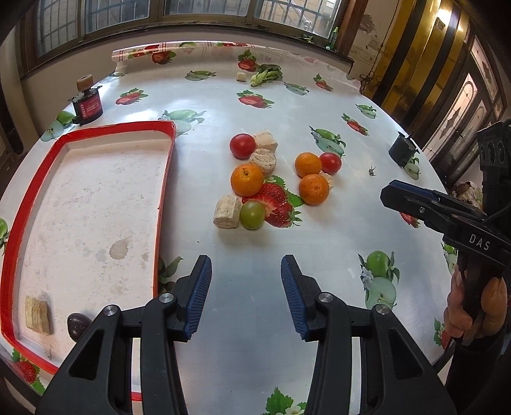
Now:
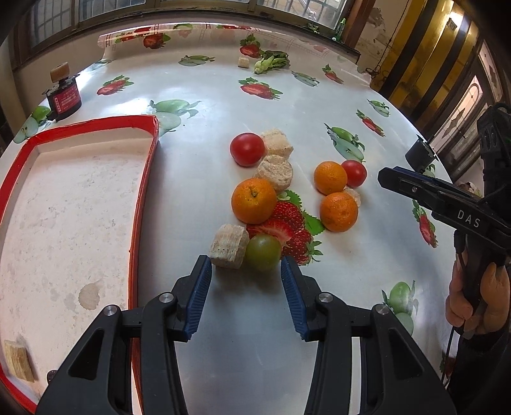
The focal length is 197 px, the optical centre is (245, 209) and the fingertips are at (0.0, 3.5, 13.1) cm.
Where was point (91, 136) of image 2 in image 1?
[118, 136]
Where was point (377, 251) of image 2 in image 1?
[353, 223]
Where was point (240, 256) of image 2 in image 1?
[236, 215]
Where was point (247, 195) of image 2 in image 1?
[242, 174]
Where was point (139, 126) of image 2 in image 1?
[159, 129]
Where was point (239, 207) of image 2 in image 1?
[236, 183]
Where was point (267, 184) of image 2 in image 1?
[256, 167]
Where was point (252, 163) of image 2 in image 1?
[246, 156]
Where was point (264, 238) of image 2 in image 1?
[253, 203]
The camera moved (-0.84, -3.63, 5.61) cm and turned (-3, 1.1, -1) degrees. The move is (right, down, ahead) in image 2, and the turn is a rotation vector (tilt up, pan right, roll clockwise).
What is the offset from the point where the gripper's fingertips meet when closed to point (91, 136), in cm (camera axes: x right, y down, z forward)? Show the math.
Match in image 1: (118, 136)
Lens distortion: too large to triangulate
Estimated depth: about 16.1 cm
Right of the camera: about -17.4 cm
Down from the camera: about -8.3 cm
Offset = (right, down, depth) - fingertips = (-17.4, -8.3, 16.1) - (0.0, 3.5, 13.1) = (-17.4, -11.8, 3.0) cm
Is that point where the fingertips would close? no
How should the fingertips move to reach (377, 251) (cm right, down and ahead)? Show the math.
Match in image 1: (353, 223)
Lens distortion: too large to triangulate
Estimated depth: about 17.5 cm
Right of the camera: about 14.3 cm
Down from the camera: about 4.5 cm
Offset = (right, down, depth) - fingertips = (14.3, 4.5, 17.5) - (0.0, 3.5, 13.1) = (14.3, 1.0, 4.4) cm
Is that point where the fingertips would close? no
